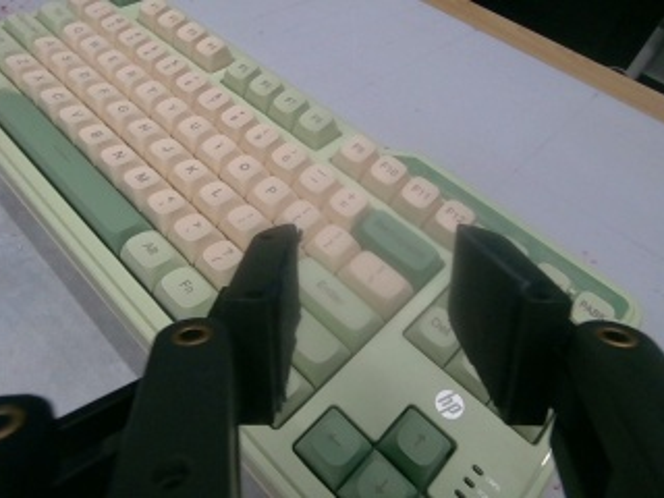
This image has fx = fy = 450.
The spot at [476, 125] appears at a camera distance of 12 inches.
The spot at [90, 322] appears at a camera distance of 7 inches.
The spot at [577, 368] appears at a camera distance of 3 inches.
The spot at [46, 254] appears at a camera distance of 8 inches.
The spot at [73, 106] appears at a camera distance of 9 inches.
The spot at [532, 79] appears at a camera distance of 14 inches.
